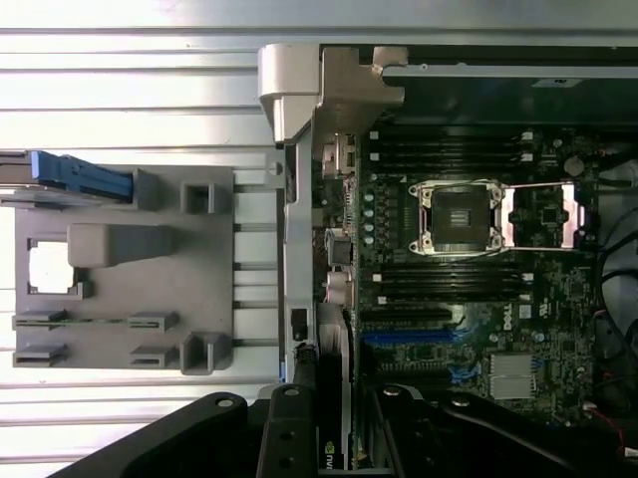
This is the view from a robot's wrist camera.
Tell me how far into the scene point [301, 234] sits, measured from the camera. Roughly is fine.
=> 0.24 m
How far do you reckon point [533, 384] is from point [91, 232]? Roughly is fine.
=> 0.42 m
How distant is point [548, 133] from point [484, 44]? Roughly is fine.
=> 0.11 m
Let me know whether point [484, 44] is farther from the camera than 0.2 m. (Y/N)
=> Y
